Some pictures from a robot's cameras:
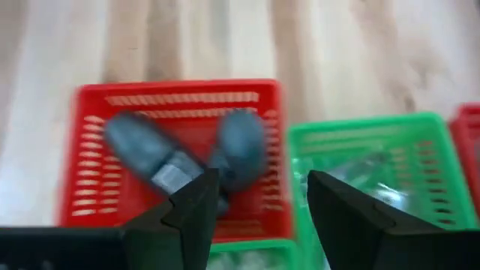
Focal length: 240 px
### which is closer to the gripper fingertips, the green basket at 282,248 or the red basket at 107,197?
green basket

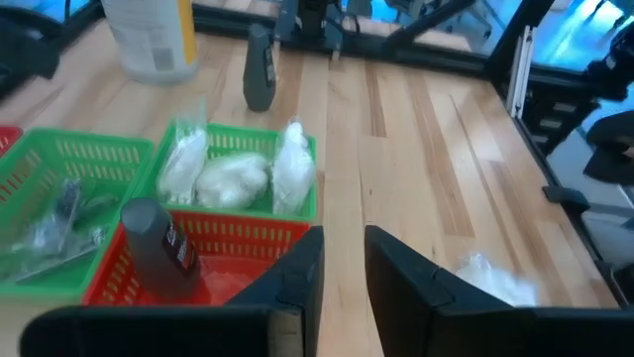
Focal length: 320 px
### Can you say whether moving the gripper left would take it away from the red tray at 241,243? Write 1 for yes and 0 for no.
0

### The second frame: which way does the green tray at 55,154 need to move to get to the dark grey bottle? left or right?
right

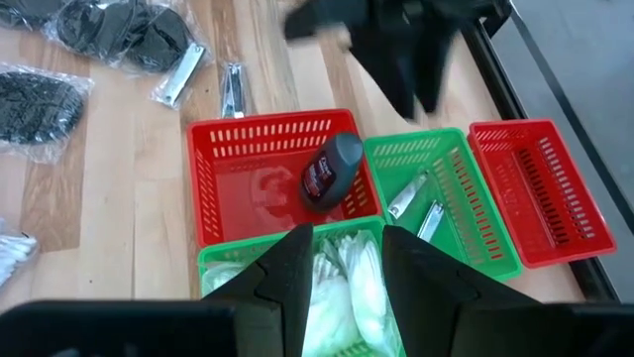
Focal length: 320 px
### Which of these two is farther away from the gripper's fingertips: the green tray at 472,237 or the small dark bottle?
green tray

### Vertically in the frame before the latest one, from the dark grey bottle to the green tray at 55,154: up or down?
down

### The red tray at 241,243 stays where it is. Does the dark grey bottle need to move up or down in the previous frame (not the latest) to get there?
down

